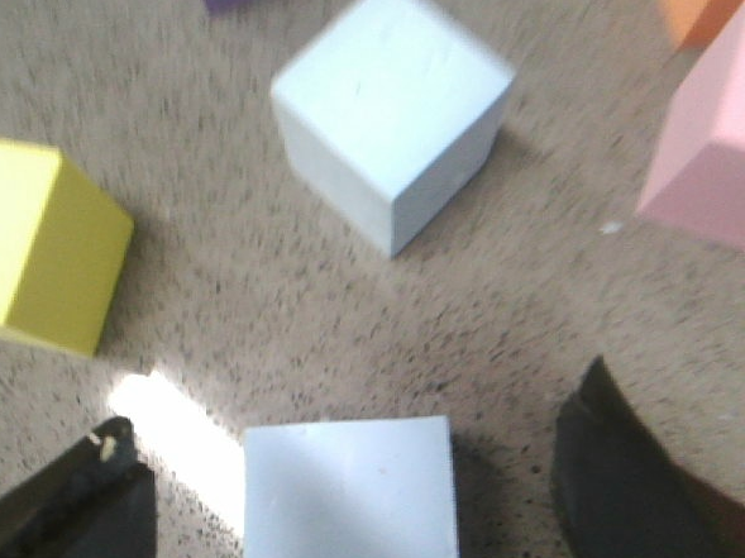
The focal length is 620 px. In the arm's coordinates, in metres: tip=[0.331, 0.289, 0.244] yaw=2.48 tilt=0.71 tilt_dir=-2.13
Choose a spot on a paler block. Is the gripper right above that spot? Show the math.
Paler block: at (32, 241)
Spot straight below the gripper: (371, 476)
Offset right in the picture ≈ -0.108 m
Offset up in the picture ≈ 0.075 m
Picture right, in the arm's axes = (cos(yaw), sin(yaw)) = (cos(2.48), sin(2.48)) = (-0.789, 0.614)
Picture up, in the arm's axes = (-sin(yaw), cos(yaw)) = (-0.614, -0.789)
Move = offset right * picture right + offset up * picture up = -0.108 * (-0.789, 0.614) + 0.075 * (-0.614, -0.789) = (0.039, -0.125) m
Target = tip + move = (0.331, 0.289) + (0.039, -0.125) = (0.370, 0.164) m
Length of the move = sqrt(0.039^2 + (-0.125)^2) = 0.131 m
Lined up (within 0.02 m)? 0.131 >= 0.02, so no
